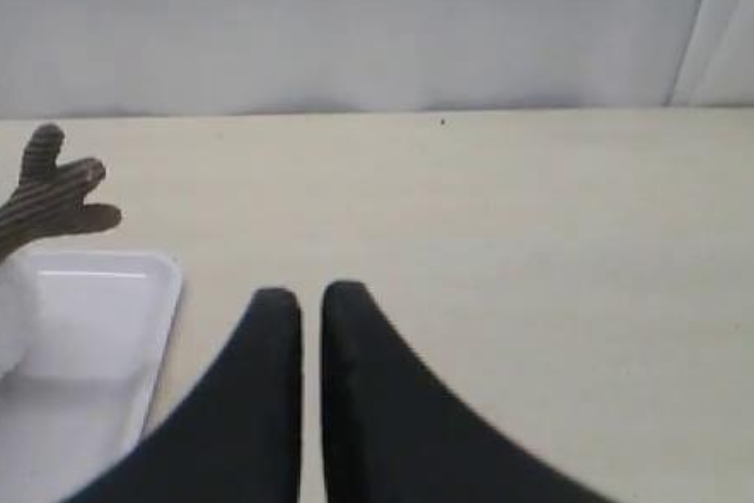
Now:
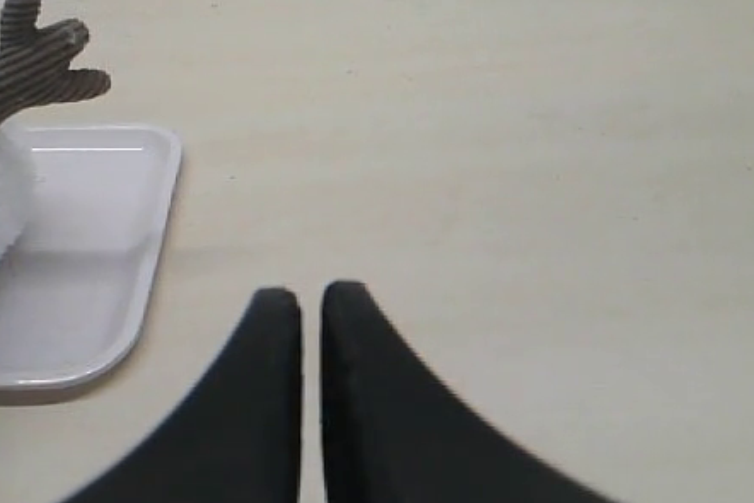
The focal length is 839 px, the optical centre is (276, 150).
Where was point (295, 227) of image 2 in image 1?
hidden
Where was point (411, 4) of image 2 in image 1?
[410, 144]
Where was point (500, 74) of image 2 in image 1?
[494, 218]
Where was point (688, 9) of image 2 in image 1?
[675, 163]
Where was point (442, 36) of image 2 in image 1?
[439, 177]
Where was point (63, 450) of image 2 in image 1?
out of view
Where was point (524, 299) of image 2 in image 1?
hidden
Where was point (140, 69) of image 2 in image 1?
[146, 195]
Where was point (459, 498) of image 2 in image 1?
on the gripper
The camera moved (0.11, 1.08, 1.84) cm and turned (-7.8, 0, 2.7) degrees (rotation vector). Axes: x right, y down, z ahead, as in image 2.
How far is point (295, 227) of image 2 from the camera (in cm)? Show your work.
Match in image 1: hidden, so can't triangulate
Depth by eye ≈ 42.7 cm
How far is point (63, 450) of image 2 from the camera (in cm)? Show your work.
Match in image 1: out of view, so can't triangulate
Depth by eye ≈ 32.5 cm
